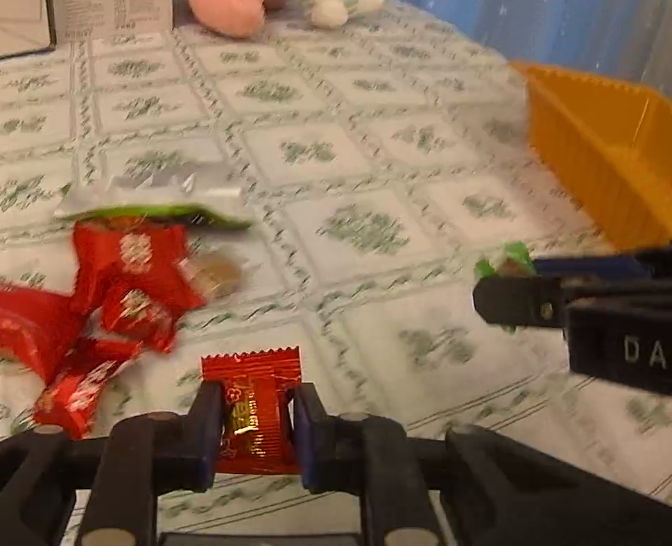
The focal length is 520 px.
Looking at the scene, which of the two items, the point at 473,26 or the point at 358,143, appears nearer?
the point at 358,143

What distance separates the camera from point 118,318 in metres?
0.206

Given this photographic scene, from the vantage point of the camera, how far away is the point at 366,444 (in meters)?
0.094

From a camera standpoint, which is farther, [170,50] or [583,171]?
[170,50]

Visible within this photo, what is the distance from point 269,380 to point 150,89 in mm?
330

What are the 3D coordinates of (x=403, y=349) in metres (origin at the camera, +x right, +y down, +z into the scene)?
(0.033, 0.037, 0.249)

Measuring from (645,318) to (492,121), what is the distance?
1.268 ft

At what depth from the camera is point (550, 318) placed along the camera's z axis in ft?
0.439

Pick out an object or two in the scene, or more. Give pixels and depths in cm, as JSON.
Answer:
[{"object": "silver pouch", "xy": [148, 199], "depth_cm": 26.3}, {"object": "table", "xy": [342, 121], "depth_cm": 39.6}, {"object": "red candy", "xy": [252, 415], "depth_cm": 14.2}]

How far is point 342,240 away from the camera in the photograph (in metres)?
0.297

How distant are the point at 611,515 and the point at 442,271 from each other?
9.17 inches

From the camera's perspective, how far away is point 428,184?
0.354 m

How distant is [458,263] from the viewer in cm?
30.1

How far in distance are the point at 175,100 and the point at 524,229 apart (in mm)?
280

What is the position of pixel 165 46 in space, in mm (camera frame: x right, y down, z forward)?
(-166, -229, 468)

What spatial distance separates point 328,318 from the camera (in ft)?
0.835

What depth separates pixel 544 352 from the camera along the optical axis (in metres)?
0.262

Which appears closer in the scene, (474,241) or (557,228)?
(474,241)
